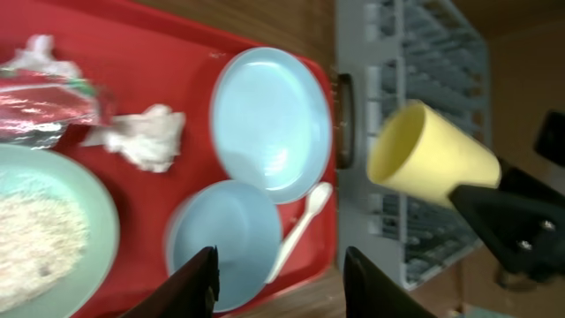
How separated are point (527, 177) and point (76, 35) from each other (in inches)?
15.78

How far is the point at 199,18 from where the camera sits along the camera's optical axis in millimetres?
300

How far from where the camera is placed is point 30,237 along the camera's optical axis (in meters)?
0.193

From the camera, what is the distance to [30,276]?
190mm

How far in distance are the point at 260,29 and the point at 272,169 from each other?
17.4 cm

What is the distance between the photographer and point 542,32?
657 millimetres

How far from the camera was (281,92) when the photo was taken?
36.8cm

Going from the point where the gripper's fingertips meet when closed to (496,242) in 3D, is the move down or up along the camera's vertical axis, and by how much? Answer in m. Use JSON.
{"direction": "down", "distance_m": 0.031}

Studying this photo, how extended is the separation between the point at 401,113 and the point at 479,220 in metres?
0.107

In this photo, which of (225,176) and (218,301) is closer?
(218,301)

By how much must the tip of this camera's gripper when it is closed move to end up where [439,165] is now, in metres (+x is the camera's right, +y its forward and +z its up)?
(0.120, 0.123, 0.029)

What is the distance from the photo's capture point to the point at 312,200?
1.283 ft

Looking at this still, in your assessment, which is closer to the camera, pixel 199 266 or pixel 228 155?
pixel 199 266

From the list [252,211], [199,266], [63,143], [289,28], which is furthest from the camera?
[289,28]

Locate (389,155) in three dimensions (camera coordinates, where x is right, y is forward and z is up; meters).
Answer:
(0.095, 0.256, 0.004)

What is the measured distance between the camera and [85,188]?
20.0 centimetres

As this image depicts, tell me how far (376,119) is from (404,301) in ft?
1.254

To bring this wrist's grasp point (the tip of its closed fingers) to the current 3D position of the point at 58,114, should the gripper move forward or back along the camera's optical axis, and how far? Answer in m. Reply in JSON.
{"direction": "forward", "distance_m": 0.090}

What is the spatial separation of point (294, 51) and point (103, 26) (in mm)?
230

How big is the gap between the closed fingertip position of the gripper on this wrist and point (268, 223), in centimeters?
21.3

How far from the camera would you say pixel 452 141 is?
0.220 meters

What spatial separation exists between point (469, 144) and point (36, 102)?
311 millimetres

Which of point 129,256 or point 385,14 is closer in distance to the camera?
point 129,256

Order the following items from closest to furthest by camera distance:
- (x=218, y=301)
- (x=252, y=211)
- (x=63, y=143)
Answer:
(x=63, y=143) < (x=218, y=301) < (x=252, y=211)

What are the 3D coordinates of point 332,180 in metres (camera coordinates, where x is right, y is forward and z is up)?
(0.071, 0.416, -0.030)

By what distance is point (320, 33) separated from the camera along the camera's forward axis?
1.417 ft

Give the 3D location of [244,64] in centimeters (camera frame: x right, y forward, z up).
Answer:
(-4.5, 32.5, 10.9)
